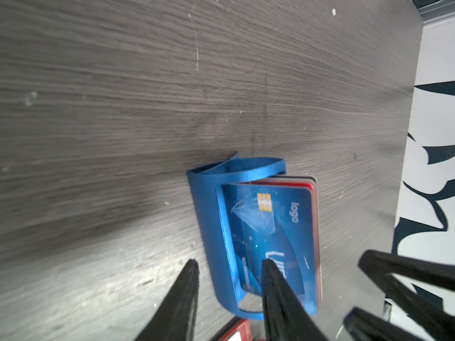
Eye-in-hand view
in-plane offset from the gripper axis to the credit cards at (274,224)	Right by 0.029 metres, up by 0.008 metres
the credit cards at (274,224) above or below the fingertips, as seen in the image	Above
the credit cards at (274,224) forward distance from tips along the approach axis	0.024 metres
